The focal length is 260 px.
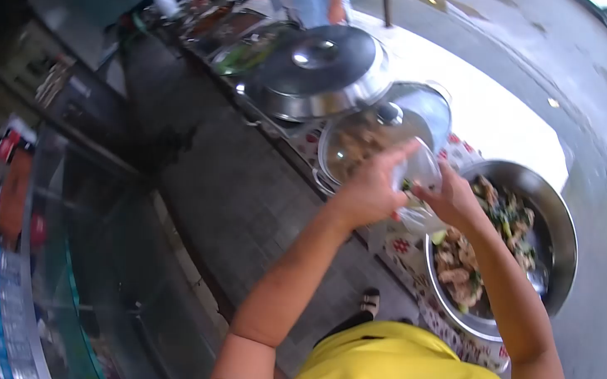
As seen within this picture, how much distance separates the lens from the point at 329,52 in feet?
1.874

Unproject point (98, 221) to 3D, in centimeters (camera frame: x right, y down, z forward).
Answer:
(-176.6, 20.2, 166.2)

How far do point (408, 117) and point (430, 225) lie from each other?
0.773ft

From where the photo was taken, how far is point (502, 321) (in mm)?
220

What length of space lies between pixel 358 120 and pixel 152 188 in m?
1.704

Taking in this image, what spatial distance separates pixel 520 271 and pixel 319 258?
25.4 centimetres

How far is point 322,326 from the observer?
1.197 m

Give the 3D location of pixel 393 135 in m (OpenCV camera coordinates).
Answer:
(0.190, -0.120, 0.522)

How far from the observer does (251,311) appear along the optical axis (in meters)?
0.283

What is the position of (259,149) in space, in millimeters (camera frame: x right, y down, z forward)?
(-306, -282, 1766)

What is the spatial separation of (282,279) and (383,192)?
0.151m

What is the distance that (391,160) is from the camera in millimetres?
290

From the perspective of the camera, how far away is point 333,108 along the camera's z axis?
0.625m

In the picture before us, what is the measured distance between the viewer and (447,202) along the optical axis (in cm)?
30.1

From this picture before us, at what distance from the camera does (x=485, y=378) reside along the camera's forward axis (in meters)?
0.154

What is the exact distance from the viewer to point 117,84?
2.333 meters
